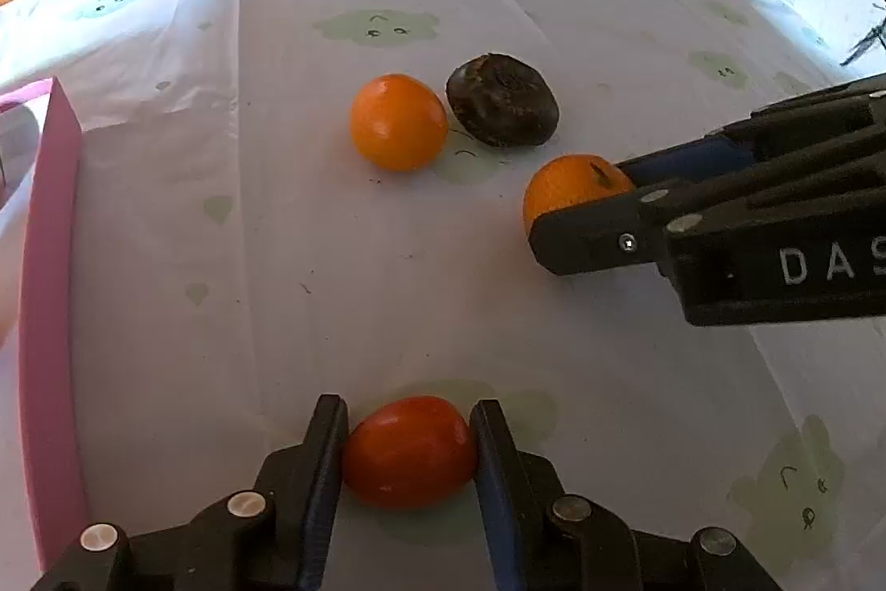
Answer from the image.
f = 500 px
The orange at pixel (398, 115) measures 3 cm across.
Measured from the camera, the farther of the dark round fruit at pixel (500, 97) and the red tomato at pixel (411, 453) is the dark round fruit.
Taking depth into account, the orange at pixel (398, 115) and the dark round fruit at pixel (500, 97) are 5 cm apart.
